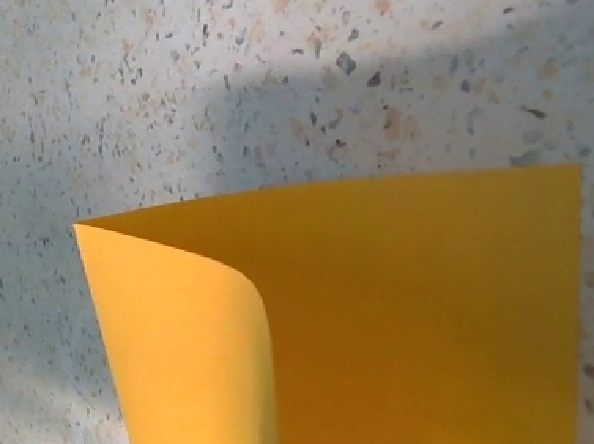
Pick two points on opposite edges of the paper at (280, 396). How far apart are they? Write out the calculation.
Actual size: about 8.8 cm
Opposite edges: (118, 396), (575, 396)
Apparent size = 575 - 118 = 457 px
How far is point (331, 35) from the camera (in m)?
0.116
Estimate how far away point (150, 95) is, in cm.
16.6
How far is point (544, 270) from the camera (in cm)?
9.2
